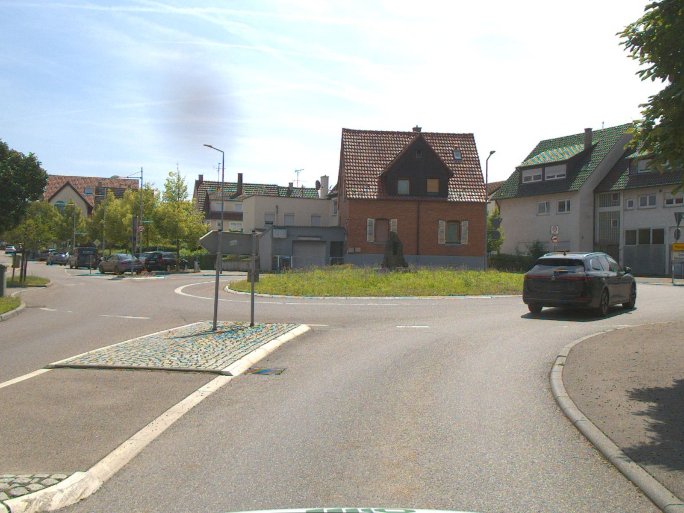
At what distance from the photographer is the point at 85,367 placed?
8701 millimetres

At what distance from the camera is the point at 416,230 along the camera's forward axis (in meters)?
46.3

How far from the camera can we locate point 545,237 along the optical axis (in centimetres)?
5695

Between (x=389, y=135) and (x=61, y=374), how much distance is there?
142 feet

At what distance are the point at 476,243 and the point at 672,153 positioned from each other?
3894 cm

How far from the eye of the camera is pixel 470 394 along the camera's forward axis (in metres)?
7.29

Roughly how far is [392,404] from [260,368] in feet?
8.81

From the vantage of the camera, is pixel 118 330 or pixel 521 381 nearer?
pixel 521 381

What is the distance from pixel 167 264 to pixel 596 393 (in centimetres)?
4764

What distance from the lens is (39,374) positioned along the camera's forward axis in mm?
8286

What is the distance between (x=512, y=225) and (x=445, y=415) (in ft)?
183

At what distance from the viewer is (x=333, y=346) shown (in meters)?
11.1

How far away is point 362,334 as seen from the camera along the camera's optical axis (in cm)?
1255

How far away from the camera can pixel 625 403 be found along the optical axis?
666cm

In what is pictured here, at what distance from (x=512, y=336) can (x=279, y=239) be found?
36.5 m

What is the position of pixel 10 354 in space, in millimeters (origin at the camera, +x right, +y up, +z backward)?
(-4848, -1369, -9987)

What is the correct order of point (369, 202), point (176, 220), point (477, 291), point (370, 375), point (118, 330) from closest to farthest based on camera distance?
point (370, 375) < point (118, 330) < point (477, 291) < point (369, 202) < point (176, 220)

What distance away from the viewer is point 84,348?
35.4 feet

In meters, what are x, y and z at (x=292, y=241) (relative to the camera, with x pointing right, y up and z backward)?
(-3.44, 0.97, -47.90)

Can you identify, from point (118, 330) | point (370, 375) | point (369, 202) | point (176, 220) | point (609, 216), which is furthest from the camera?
point (609, 216)

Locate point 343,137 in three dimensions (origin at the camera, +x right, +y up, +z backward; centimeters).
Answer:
(12, 810, -4927)

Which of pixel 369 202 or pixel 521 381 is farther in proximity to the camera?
pixel 369 202

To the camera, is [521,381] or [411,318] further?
[411,318]
